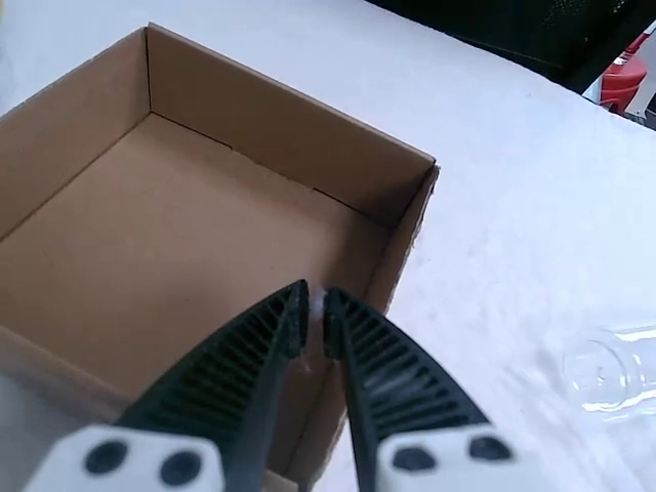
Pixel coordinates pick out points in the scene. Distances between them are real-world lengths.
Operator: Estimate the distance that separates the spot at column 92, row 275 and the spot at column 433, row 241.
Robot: 18cm
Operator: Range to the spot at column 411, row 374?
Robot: 10cm
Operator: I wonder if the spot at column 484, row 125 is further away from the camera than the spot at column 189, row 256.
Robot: Yes
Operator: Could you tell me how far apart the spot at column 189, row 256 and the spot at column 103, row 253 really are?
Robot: 4cm
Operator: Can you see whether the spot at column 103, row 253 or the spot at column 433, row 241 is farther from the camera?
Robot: The spot at column 433, row 241
